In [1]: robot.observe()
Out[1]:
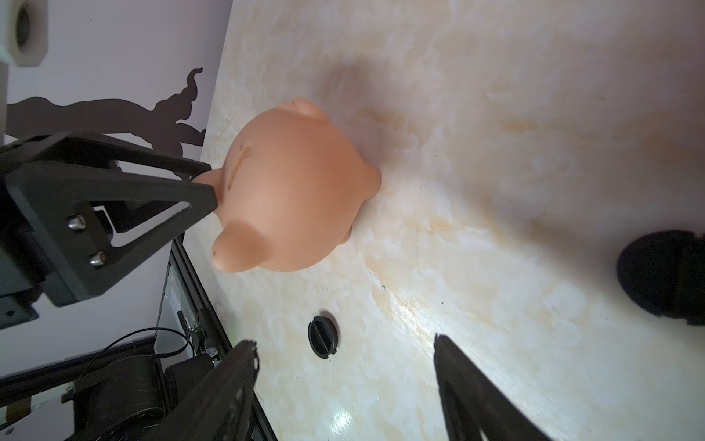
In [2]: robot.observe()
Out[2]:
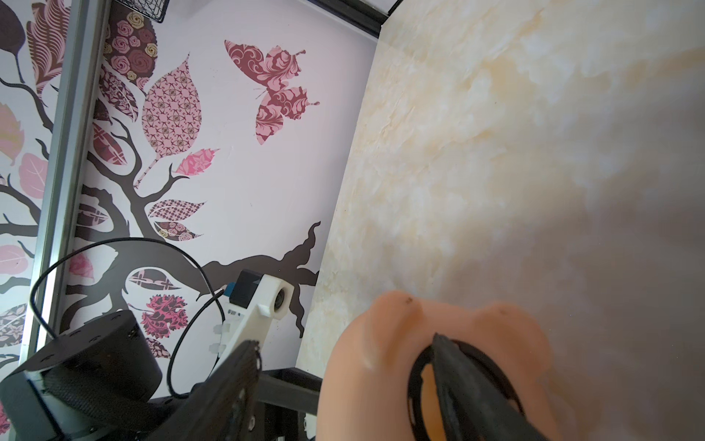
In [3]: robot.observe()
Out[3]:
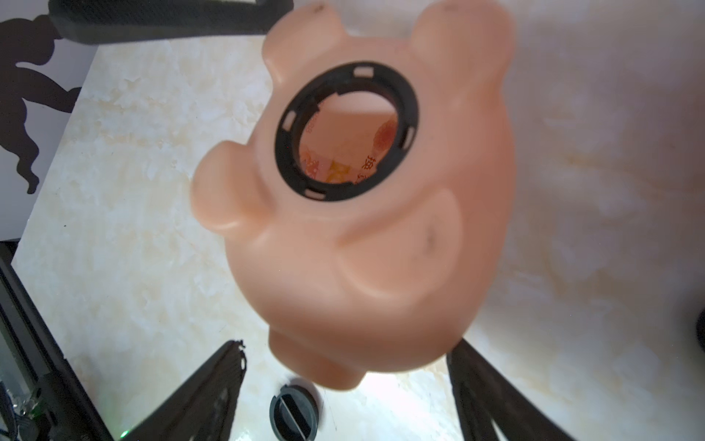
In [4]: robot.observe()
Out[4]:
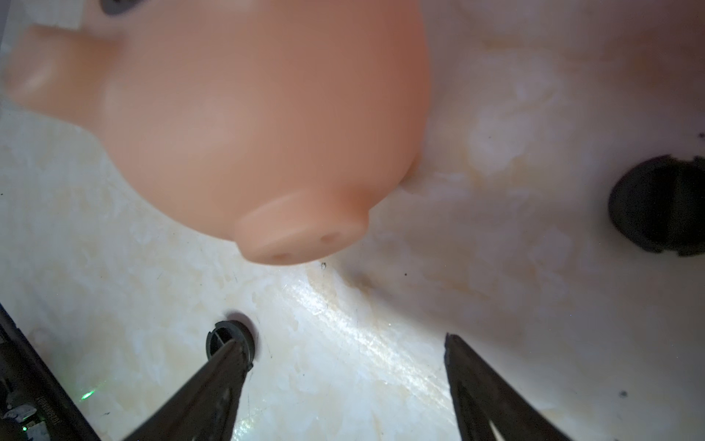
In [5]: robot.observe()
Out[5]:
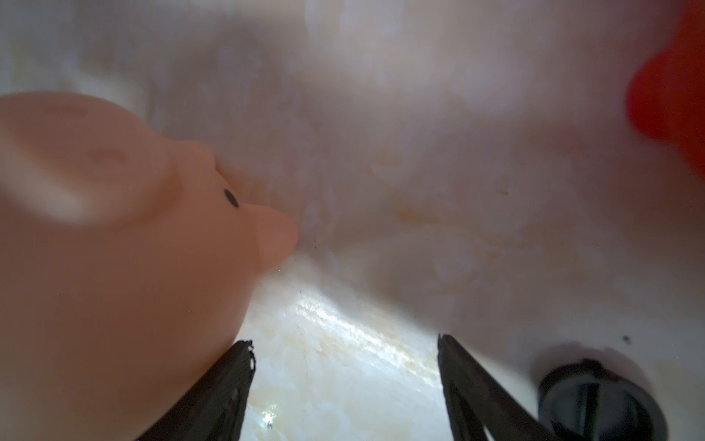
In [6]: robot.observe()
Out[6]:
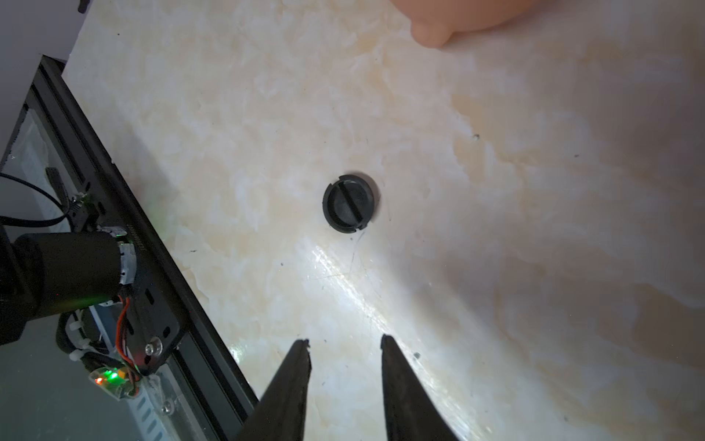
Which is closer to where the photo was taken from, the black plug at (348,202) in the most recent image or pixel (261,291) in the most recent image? black plug at (348,202) in the most recent image
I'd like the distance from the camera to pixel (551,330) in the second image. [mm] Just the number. 123
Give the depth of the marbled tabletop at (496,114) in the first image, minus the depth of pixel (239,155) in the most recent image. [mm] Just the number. -54
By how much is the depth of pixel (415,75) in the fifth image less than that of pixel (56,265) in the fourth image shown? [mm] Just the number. 135
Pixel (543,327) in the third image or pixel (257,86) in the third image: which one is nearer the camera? pixel (543,327) in the third image
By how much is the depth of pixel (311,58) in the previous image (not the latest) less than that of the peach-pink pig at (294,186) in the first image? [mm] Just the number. 31
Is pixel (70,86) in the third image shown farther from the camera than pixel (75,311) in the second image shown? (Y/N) N
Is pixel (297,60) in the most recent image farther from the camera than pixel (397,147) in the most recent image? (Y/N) Y
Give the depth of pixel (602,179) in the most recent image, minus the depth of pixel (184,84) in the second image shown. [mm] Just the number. -310
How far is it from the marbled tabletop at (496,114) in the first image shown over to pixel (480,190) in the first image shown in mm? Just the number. 44
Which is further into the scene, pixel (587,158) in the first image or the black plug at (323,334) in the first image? black plug at (323,334) in the first image
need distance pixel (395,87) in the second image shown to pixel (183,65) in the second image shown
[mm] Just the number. 363
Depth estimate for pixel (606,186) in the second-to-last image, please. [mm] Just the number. 85
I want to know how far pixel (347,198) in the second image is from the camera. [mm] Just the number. 439
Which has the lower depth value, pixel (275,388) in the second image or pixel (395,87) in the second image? pixel (275,388) in the second image
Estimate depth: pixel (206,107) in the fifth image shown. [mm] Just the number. 133
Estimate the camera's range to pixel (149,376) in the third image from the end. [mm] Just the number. 192
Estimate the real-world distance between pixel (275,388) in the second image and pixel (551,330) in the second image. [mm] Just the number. 161
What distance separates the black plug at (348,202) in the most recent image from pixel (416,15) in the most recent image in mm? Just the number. 99
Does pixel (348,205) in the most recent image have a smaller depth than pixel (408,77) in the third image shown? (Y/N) N
